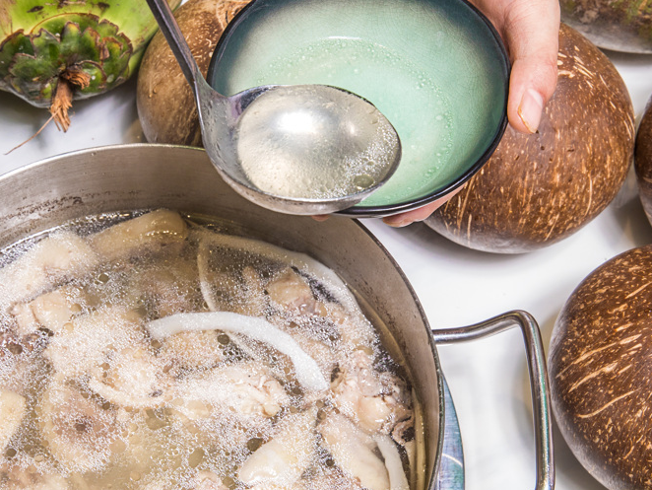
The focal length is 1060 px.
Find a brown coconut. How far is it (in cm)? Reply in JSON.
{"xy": [552, 163], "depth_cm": 48.3}
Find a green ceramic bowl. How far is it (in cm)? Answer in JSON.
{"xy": [381, 66], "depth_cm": 45.5}
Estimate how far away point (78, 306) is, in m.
0.49
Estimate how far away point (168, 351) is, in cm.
47.6
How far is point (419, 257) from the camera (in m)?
0.55
